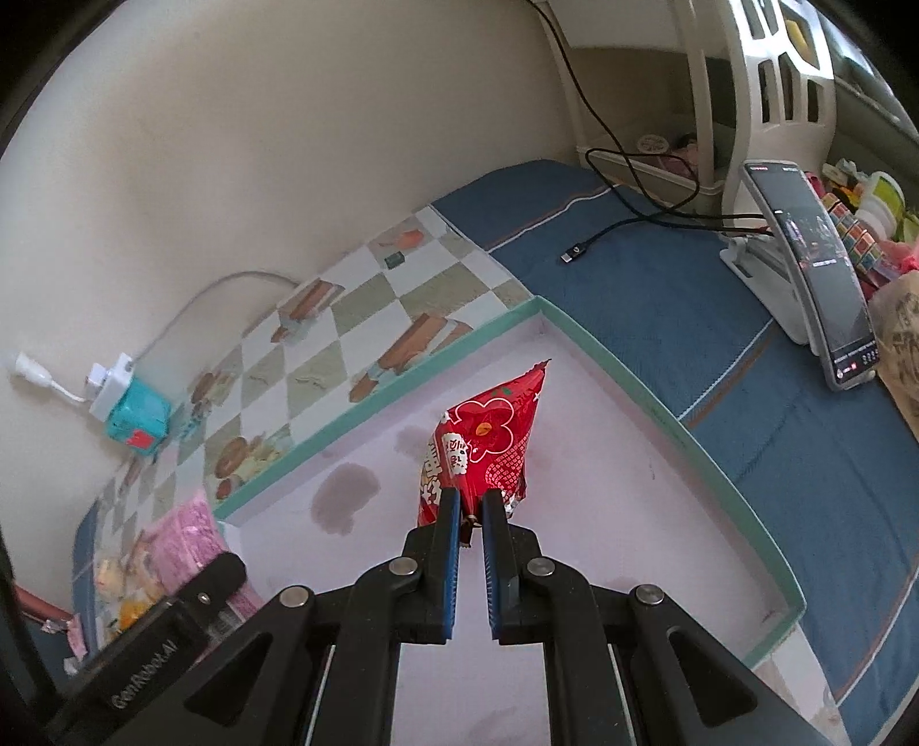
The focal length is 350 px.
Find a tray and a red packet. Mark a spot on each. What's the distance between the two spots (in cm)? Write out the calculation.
Tray: at (660, 497), depth ≈ 15.4 cm
Red packet: at (489, 447), depth ≈ 14.1 cm
Difference across the image ≈ 9.4 cm
Depth difference = 15.4 - 14.1 = 1.3 cm
Total distance = √(difference across the image² + depth difference²) = √(9.4² + 1.3²) = 9.5 cm
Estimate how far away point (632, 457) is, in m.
0.17
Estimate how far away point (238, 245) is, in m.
0.34
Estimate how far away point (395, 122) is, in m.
0.32
